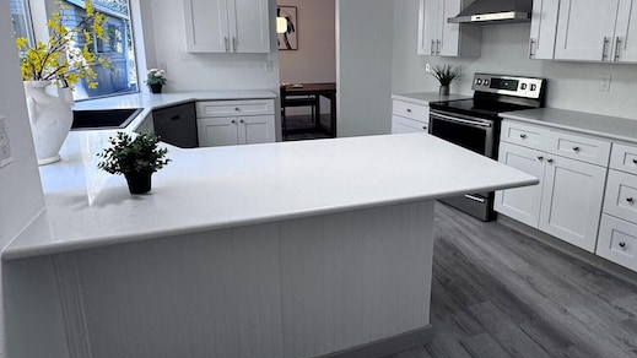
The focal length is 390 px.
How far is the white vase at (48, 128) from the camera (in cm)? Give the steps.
Edge pixels: (45, 80), (57, 161)
Physical size ≈ 34.5 cm
Size in the image = √((57 − 45)² + (161 − 80)²) = 82 px
Depth = focal length × physical size / size in the image = 390 × 34.5 / 82 = 164.1 cm
